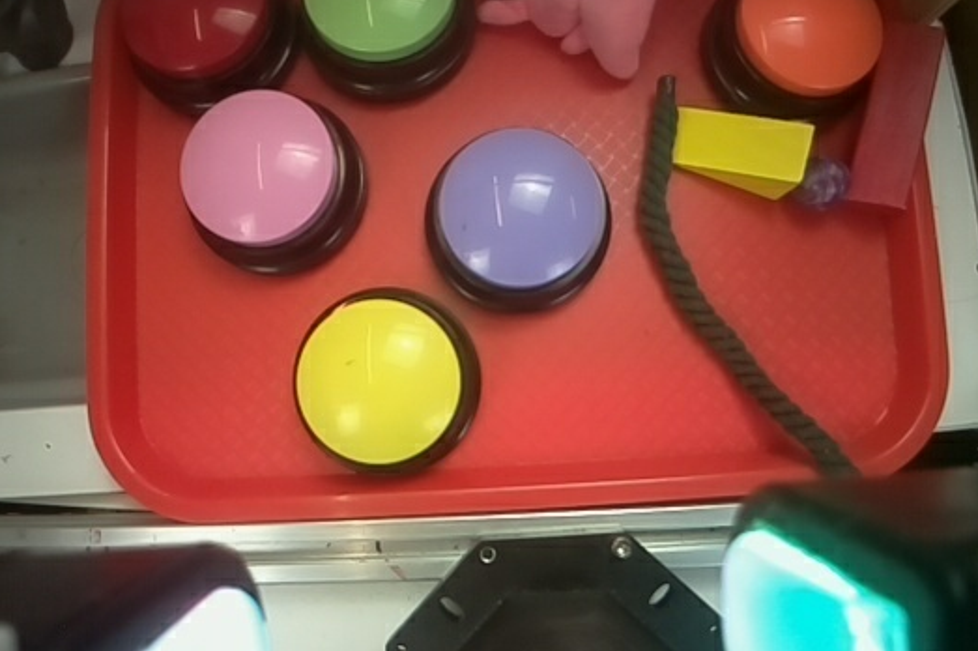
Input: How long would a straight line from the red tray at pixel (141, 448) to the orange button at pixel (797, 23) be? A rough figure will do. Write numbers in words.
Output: three hundred seventy-five millimetres
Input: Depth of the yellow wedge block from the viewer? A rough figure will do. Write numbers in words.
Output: two hundred ninety-two millimetres
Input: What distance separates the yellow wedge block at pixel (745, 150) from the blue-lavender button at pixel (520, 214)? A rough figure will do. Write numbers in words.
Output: one hundred seventeen millimetres
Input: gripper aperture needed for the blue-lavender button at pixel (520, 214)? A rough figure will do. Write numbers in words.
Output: eighty-one millimetres
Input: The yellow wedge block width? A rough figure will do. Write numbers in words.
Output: thirty-five millimetres
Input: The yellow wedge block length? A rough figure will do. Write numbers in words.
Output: sixty-three millimetres
